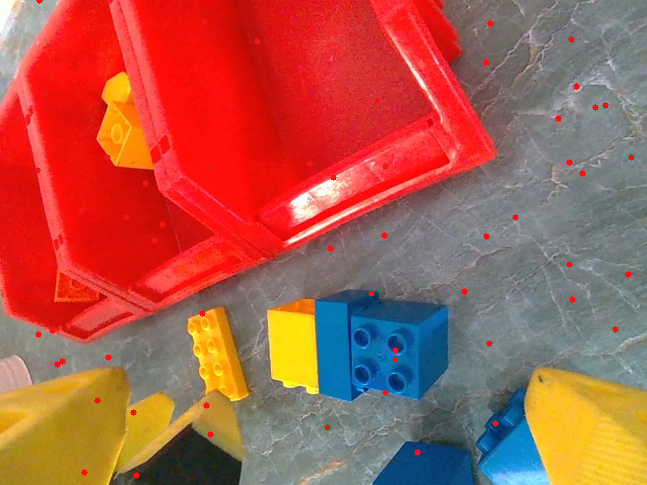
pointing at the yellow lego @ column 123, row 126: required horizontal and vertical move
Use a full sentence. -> Centering the claw on the yellow lego @ column 123, row 126 means moving it 13.5 centimeters left and 2.6 centimeters up.
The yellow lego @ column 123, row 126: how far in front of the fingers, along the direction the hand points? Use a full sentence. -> The along-axis distance from the fingertips to the yellow lego @ column 123, row 126 works out to 19.6 centimeters.
